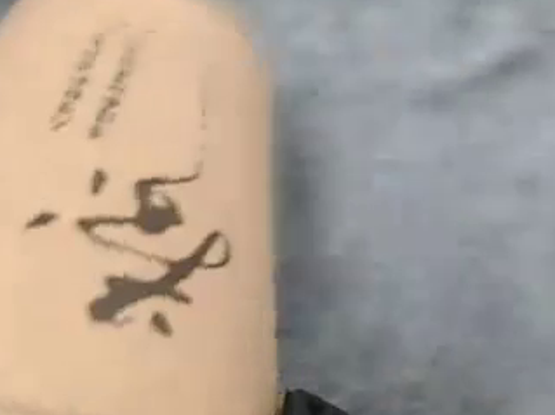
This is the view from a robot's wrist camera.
Quick one: point (47, 23) or point (491, 101), which is farther out from the camera?

point (491, 101)

Find the distance between point (395, 157) and the camera.

8.1 in

What's the z-distance of point (418, 339) from the camera?

8.3 in

Find the distance between point (491, 101) and point (395, 157).

1.2 in

I'd like the distance from the camera to point (287, 200).

7.8 in

Give me the range from the camera to point (468, 379).

8.6 in

Is point (409, 108) out past 4.4 in from the camera? Reply YES or NO.

YES

